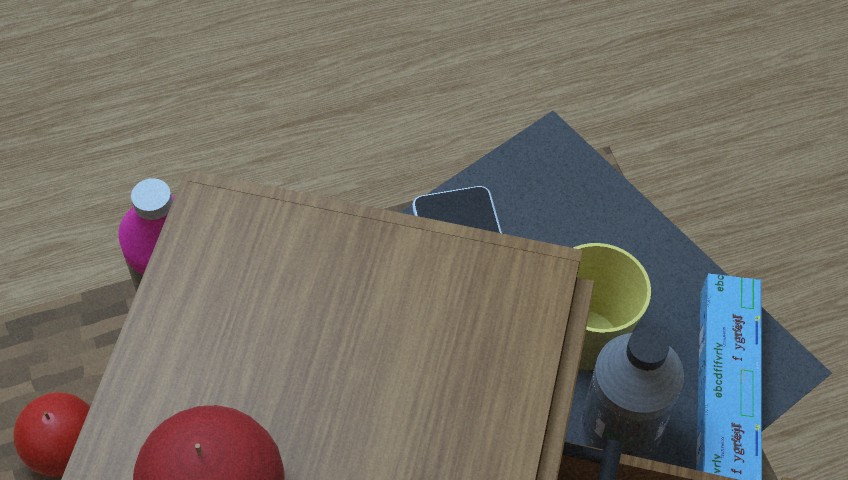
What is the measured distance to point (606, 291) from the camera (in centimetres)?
113.6

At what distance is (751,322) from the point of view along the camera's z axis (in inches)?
44.34

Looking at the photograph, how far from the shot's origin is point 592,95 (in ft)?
7.439

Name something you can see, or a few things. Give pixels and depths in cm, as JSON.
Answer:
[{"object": "bottle", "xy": [632, 392], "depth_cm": 100.0}]

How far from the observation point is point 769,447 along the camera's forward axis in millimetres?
1932

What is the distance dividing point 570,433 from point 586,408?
43 millimetres

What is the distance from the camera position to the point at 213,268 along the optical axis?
0.798 meters

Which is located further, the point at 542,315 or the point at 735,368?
the point at 735,368

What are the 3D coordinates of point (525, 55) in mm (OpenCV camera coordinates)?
(176, -320, 2312)

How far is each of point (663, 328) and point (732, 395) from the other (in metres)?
0.097

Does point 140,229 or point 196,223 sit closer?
point 196,223

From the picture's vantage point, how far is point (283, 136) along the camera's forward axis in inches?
87.17

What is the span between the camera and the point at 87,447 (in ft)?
2.416

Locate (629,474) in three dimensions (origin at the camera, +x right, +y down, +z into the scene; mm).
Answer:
(156, 178, 1012)

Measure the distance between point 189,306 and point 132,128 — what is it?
1.493 m

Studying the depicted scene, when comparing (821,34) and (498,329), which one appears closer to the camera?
(498,329)

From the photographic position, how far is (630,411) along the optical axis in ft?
3.302

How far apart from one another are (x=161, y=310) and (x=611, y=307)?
48.1 centimetres
